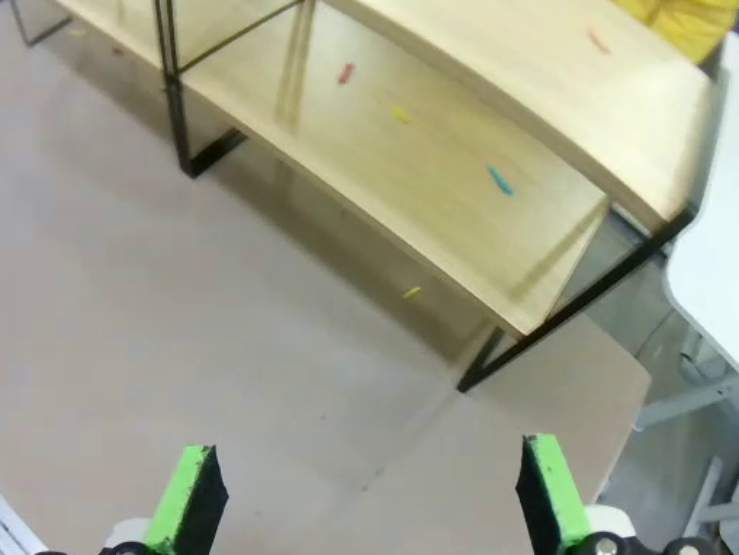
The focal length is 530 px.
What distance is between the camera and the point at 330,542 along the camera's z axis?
1.501 feet

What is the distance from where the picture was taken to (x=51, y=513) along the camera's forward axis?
411 millimetres

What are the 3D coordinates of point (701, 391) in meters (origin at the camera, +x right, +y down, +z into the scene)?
(0.626, 0.206, 0.837)

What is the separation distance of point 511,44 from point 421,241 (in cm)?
18.1

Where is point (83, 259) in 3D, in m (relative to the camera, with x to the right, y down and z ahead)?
(-0.319, -0.023, 0.529)

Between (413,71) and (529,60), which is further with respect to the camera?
(413,71)

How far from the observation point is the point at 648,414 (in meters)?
1.02

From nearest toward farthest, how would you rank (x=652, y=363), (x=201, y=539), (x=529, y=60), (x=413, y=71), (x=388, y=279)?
(x=201, y=539) → (x=529, y=60) → (x=413, y=71) → (x=388, y=279) → (x=652, y=363)

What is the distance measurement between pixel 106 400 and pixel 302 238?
0.906ft

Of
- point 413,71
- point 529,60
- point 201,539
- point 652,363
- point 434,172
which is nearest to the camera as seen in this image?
point 201,539

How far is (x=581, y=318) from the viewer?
616mm

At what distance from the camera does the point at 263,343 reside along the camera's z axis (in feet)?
1.74

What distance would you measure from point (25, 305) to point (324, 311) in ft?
1.10

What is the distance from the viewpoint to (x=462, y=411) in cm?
53.8

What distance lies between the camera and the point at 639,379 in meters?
0.60

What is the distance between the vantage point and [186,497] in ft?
0.34

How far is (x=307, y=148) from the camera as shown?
1.461ft

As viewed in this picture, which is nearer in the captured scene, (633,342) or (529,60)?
(529,60)

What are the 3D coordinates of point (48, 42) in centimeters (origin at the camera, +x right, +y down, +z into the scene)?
(-49.8, -37.5, 66.1)

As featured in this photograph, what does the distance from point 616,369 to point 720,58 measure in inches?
40.51

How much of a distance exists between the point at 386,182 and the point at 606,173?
0.22 m

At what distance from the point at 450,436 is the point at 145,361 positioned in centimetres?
32.3

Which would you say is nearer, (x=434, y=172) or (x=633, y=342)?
(x=434, y=172)
